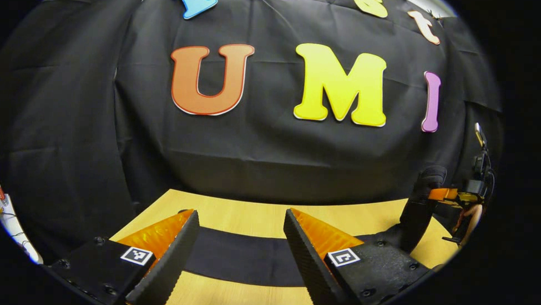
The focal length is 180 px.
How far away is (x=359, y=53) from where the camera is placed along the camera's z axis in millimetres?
452

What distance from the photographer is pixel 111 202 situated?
1.768 ft

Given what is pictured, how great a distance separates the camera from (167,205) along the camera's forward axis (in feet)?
1.579

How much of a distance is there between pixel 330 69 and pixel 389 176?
0.506 meters

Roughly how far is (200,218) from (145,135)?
403 mm

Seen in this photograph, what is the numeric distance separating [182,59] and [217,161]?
0.420m

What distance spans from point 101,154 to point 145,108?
0.336 meters

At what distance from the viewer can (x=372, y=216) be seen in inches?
21.01

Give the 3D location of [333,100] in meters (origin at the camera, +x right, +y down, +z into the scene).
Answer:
(0.198, -0.175, 0.499)

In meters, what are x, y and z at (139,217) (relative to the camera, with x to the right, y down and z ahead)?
(-0.364, 0.222, 0.374)

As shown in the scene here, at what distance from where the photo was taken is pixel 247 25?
0.446 meters

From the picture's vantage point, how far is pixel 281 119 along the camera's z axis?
1.699 ft

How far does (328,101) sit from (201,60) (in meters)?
0.439

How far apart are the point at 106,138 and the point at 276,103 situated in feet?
2.350

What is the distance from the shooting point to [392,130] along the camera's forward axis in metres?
0.516

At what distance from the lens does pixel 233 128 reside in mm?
524

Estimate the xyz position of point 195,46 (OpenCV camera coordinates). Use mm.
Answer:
(-247, -414, 466)

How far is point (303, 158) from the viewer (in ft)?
1.824
